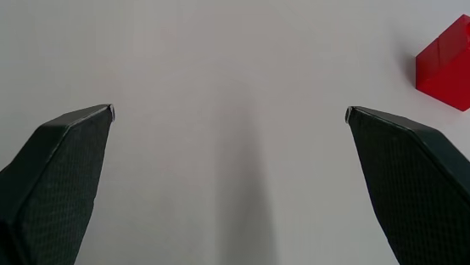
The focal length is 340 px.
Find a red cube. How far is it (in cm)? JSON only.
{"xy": [454, 65], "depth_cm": 18.3}
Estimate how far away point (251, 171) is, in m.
0.146
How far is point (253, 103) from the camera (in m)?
0.168
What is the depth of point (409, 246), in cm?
6.9
